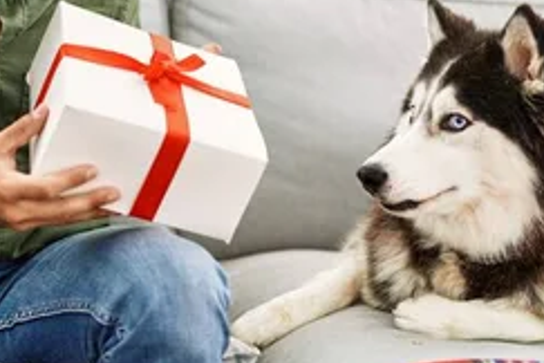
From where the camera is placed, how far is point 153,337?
52.0 inches

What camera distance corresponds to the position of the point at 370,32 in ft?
6.70

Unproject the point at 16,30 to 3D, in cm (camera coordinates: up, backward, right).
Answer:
(19, -149, -33)

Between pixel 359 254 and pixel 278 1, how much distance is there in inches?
21.7

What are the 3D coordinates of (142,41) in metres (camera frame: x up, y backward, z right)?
(0.17, -1.40, -0.16)

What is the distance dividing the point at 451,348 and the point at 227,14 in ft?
2.58

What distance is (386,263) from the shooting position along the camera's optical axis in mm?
1649

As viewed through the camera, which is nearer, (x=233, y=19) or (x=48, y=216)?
(x=48, y=216)

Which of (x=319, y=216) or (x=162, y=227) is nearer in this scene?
(x=162, y=227)

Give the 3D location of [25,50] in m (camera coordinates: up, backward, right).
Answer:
(0.17, -1.51, -0.32)

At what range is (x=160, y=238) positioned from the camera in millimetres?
1406

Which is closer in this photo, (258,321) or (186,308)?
(186,308)

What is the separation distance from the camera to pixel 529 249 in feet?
5.07

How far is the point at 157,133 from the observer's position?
125 cm

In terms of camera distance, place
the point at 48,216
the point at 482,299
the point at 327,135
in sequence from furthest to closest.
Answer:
the point at 327,135 → the point at 482,299 → the point at 48,216

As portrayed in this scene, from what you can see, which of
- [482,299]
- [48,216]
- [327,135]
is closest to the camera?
[48,216]

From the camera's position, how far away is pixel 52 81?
1298mm

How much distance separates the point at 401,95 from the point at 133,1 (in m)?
0.53

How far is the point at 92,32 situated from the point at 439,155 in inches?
18.5

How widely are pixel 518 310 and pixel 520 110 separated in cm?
25

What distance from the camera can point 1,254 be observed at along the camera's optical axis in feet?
4.85

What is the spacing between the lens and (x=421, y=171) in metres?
1.51

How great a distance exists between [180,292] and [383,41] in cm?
84
